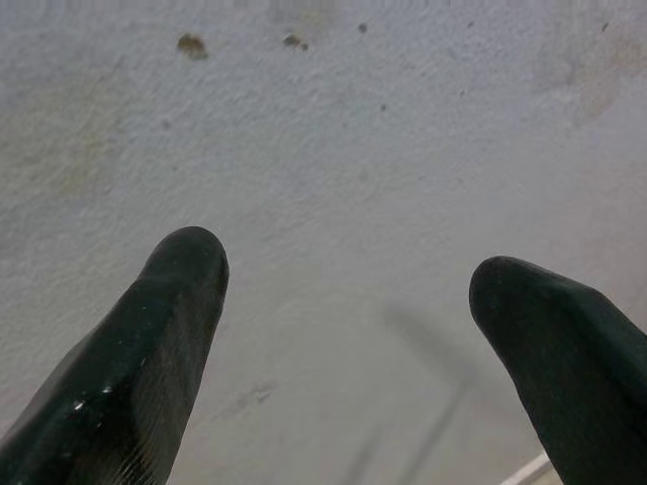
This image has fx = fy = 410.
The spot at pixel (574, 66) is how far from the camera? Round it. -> About 8 inches
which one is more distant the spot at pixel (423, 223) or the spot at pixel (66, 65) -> The spot at pixel (423, 223)
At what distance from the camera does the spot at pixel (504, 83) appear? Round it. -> About 7 inches
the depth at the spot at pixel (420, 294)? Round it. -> About 10 inches
